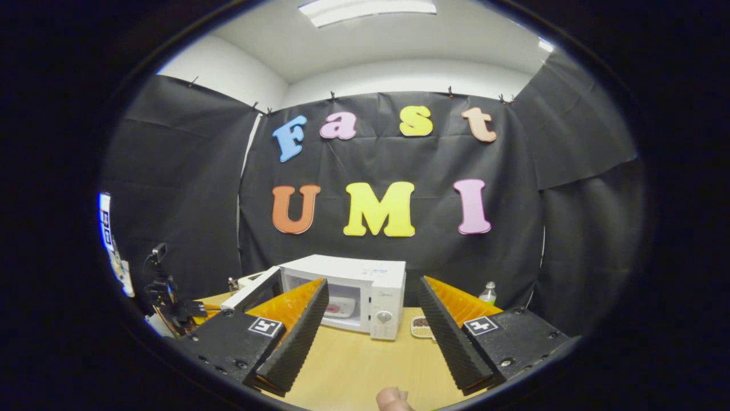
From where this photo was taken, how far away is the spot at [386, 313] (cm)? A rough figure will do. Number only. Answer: 43
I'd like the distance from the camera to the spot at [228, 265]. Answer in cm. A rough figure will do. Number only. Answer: 88
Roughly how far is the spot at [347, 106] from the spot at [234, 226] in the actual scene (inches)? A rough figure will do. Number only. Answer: 43
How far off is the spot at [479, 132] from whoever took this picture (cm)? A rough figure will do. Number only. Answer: 80
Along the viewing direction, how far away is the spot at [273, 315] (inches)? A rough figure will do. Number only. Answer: 3
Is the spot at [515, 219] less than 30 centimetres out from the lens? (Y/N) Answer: N
